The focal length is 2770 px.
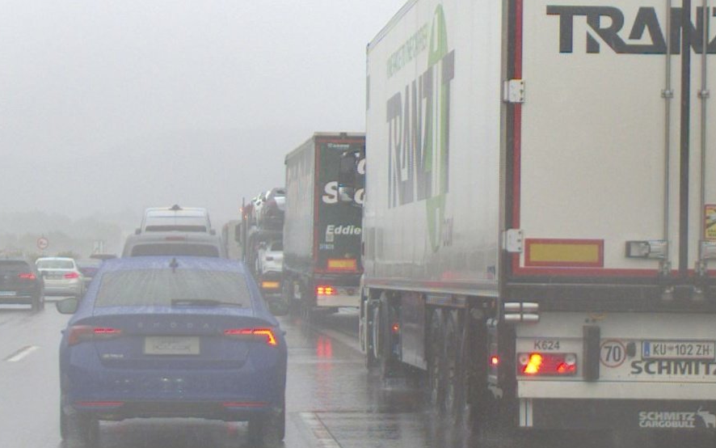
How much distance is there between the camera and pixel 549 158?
19.5m

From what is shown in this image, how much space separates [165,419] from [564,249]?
328 cm

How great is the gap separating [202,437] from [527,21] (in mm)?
3856

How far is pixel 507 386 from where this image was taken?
19.5 meters

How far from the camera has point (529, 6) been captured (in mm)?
19487

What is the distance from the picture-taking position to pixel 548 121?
64.0 feet

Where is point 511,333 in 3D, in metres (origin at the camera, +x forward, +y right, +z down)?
(19.47, 1.08, 0.76)

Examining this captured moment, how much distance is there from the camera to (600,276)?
1949 centimetres

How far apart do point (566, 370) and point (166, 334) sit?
2.95m

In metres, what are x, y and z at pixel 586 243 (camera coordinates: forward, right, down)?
(19.42, 1.59, 0.14)

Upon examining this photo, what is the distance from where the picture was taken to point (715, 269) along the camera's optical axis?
1950cm

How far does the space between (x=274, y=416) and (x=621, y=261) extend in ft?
9.46

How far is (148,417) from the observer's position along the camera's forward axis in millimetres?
20569

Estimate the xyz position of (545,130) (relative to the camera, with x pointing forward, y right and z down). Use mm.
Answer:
(19498, 1313, -649)

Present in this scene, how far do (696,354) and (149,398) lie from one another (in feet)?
13.1

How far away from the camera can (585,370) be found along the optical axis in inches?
767

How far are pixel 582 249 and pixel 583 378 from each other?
90cm

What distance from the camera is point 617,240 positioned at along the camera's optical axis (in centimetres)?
1949
